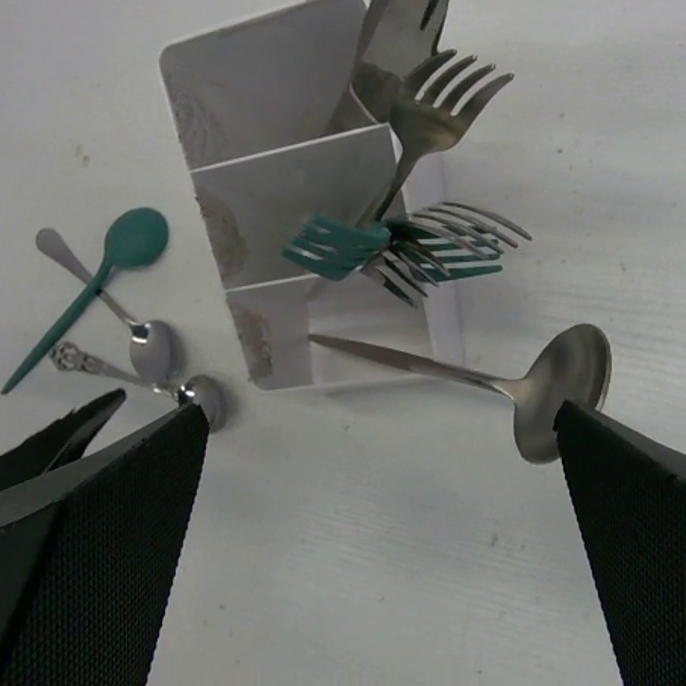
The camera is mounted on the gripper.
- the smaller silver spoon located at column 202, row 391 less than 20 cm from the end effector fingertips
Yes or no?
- No
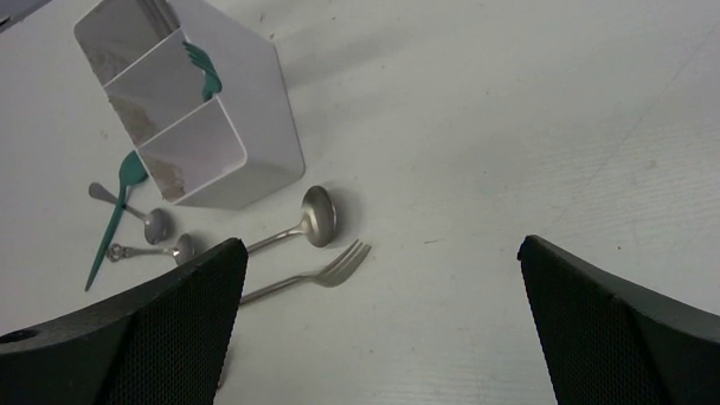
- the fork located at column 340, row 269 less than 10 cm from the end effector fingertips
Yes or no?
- No
